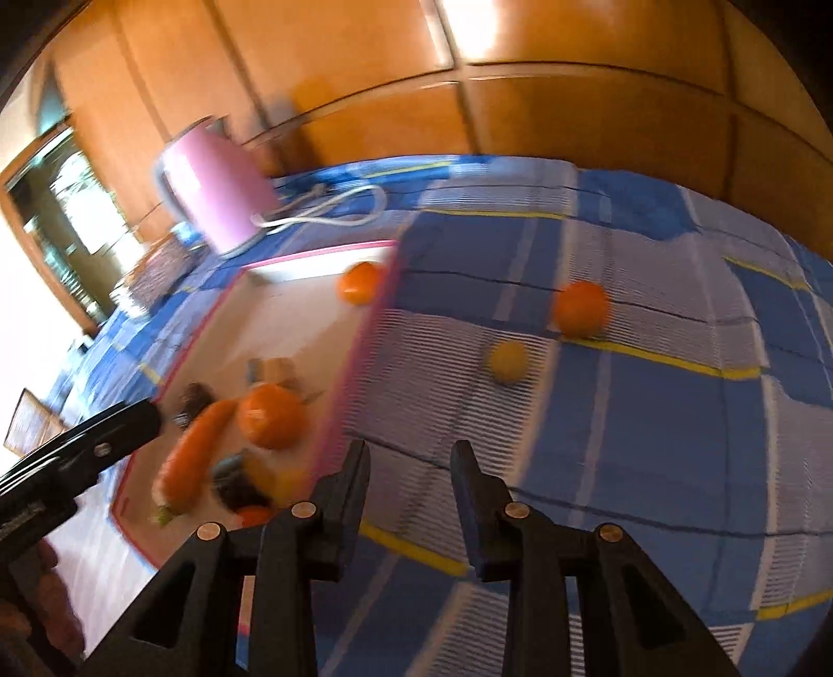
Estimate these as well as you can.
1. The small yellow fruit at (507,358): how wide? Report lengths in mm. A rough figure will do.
The small yellow fruit at (507,358) measures 24 millimetres across.
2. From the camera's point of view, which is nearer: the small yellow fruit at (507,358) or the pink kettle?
Depth-wise, of the small yellow fruit at (507,358) and the pink kettle, the nearer is the small yellow fruit.
